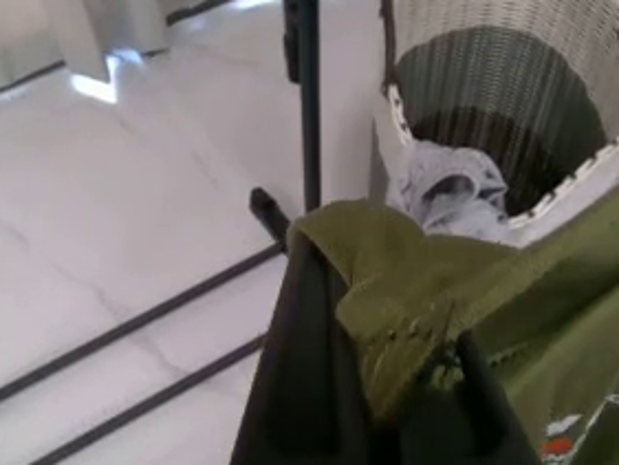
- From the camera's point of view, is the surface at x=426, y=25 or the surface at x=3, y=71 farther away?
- the surface at x=3, y=71
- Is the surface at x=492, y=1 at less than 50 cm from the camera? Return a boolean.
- false
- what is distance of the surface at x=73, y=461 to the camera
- 104.5 cm
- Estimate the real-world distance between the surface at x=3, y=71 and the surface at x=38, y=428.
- 78.7 cm
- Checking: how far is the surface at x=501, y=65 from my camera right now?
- 117.4 cm
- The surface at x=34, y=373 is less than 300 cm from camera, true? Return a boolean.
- true
